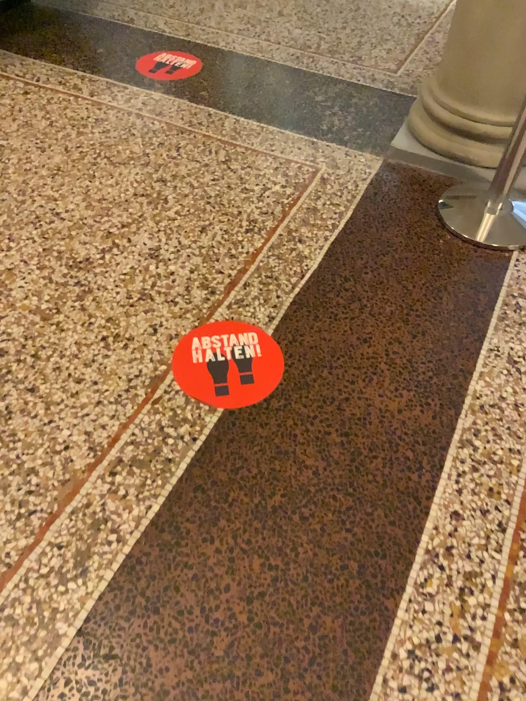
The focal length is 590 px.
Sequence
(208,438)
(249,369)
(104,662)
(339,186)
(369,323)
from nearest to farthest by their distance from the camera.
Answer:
(104,662) → (208,438) → (249,369) → (369,323) → (339,186)

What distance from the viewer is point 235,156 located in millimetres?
2225

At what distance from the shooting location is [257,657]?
1092 millimetres

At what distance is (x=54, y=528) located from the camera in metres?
1.24

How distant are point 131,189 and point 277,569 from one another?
55.1 inches

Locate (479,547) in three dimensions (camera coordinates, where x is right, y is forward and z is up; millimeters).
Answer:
(465, 1252, -438)

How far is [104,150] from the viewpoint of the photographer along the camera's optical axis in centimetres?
220

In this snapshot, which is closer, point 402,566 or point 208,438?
point 402,566

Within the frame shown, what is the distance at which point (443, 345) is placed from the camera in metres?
1.62

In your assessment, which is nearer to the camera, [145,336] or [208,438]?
[208,438]

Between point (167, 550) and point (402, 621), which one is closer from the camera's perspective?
point (402, 621)

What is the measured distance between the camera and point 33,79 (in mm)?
2557

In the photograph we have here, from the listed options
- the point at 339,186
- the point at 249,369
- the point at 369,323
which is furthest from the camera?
the point at 339,186

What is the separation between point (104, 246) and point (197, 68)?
129cm

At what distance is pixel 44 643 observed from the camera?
1.10 meters

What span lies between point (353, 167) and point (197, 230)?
2.27 feet

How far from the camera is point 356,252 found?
1873 millimetres

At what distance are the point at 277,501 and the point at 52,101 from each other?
1.98m

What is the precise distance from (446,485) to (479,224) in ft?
3.18

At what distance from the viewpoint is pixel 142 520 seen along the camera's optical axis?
49.6 inches

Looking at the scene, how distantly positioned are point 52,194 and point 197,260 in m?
0.61

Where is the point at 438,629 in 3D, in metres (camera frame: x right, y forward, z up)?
(0.34, 1.14, -0.56)

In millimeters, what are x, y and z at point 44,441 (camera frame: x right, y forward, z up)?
(-512, 1375, -230)
